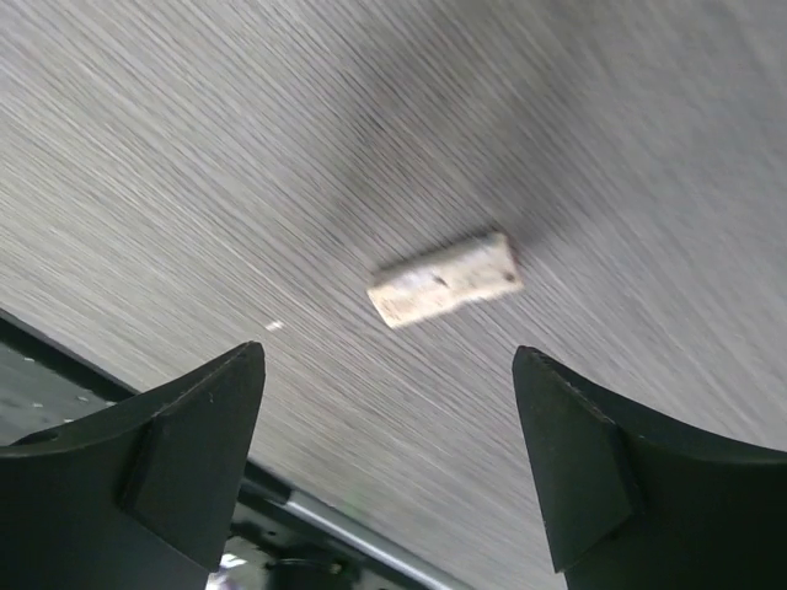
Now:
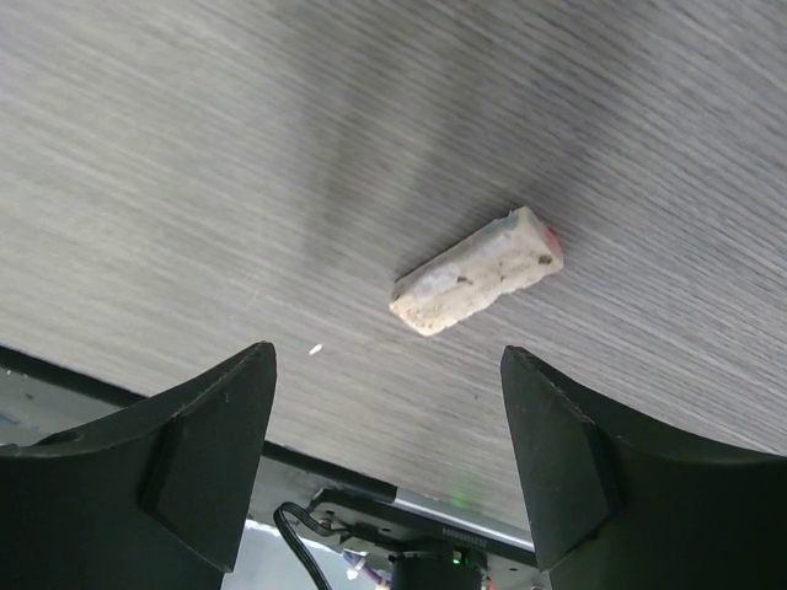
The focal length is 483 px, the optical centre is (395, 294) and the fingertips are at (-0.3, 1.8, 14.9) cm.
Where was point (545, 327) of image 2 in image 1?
[484, 342]
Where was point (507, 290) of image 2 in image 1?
[472, 298]
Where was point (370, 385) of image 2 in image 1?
[312, 371]
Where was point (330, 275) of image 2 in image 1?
[317, 256]
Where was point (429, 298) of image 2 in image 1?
[407, 291]
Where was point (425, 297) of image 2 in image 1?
[403, 290]
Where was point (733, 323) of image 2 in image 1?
[623, 365]
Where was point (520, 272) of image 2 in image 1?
[487, 284]
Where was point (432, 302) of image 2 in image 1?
[406, 296]
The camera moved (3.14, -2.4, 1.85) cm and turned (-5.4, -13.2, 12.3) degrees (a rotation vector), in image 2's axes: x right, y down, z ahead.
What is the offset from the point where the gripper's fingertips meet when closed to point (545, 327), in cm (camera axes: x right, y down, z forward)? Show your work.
In image 1: (484, 342)
Lens distortion: small
Corrected for the turn = (484, 342) rotated by (5.4, 13.2, -12.3) degrees = (609, 264)
Shift in x = 609 - 545 = 64 px
Pixels from centre = 609 - 395 = 214 px
Depth = (focal length × move right - pixels from centre × move ahead) / shift = (483 × 3.14 - 214 × 1.85) / 64 = (1516.62 - 395.9) / 64 = 1120.72 / 64 = 17.5 cm
Right of the camera = (x - centre x) × depth / focal length = (545 - 395) × 17.5 / 483 = 5.4 cm
Down from the camera = (y - centre y) × depth / focal length = (327 - 294) × 17.5 / 483 = 1.2 cm
Offset = (right, down, depth) - fingertips = (5.4, 1.2, 17.5) - (-0.3, 1.8, 14.9) = (5.7, -0.6, 2.6) cm
Between the fingers? no
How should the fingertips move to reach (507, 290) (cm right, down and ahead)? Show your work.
In image 1: (472, 298)
Lens distortion: small
Corrected for the turn = (472, 298) rotated by (5.4, 13.2, -12.3) degrees = (587, 221)
Shift in x = 587 - 507 = 80 px
Pixels from centre = 587 - 395 = 192 px
Depth = (focal length × move right - pixels from centre × move ahead) / shift = (483 × 3.14 - 192 × 1.85) / 80 = (1516.62 - 355.2) / 80 = 1161.42 / 80 = 14.5 cm
Right of the camera = (x - centre x) × depth / focal length = (507 - 395) × 14.5 / 483 = 3.4 cm
Down from the camera = (y - centre y) × depth / focal length = (290 - 294) × 14.5 / 483 = -0.1 cm
Offset = (right, down, depth) - fingertips = (3.4, -0.1, 14.5) - (-0.3, 1.8, 14.9) = (3.7, -1.9, -0.4) cm
Between the fingers? maybe
